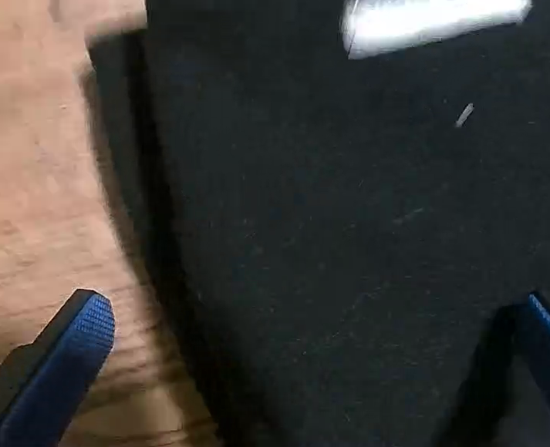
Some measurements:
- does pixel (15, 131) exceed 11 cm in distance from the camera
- yes
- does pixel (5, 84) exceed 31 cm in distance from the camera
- no
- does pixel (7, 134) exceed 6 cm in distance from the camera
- yes
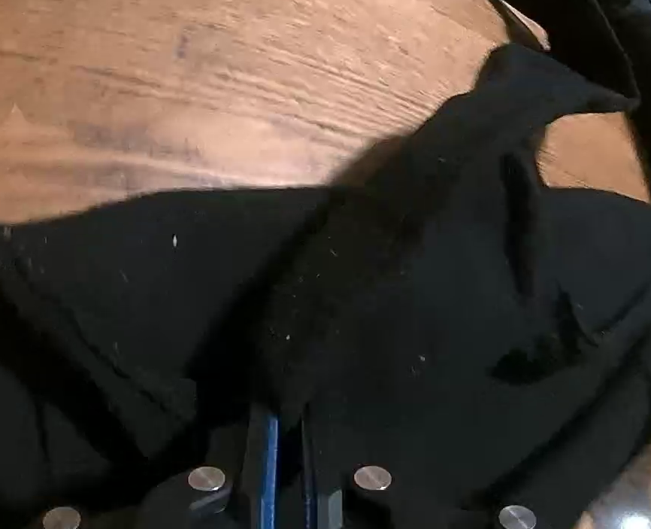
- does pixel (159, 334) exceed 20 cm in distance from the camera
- no
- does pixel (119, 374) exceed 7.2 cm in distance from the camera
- yes
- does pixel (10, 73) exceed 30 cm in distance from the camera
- no
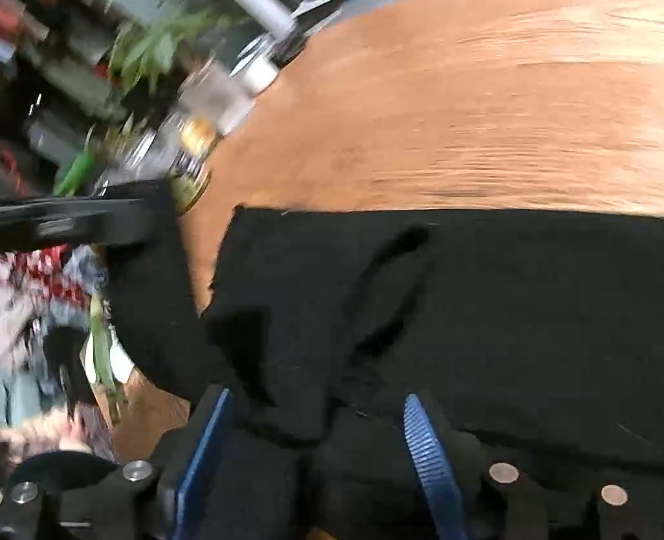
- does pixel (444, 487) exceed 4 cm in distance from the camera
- yes
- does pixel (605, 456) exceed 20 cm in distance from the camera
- no
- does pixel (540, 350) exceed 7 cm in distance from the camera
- yes
